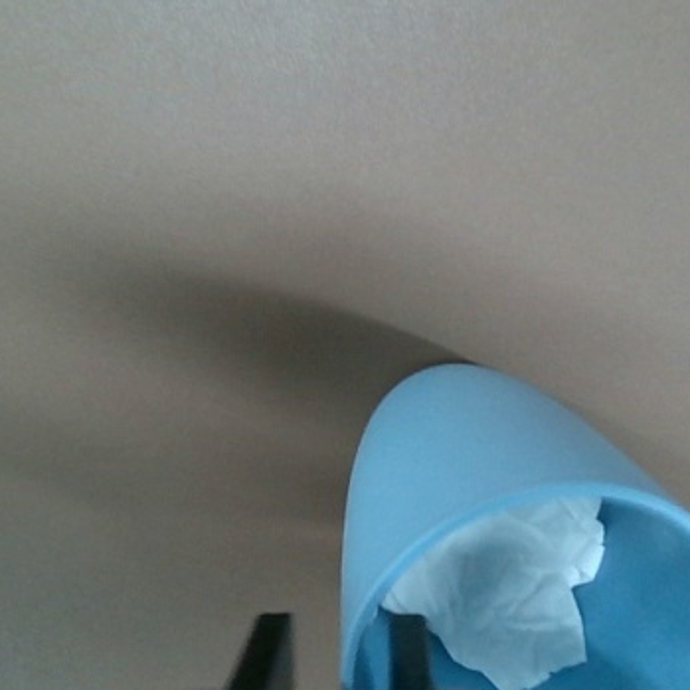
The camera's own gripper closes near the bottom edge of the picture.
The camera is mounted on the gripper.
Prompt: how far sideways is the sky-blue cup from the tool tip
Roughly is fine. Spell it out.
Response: right: twenty-seven millimetres

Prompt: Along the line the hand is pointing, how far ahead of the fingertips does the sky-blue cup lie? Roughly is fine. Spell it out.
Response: seven millimetres

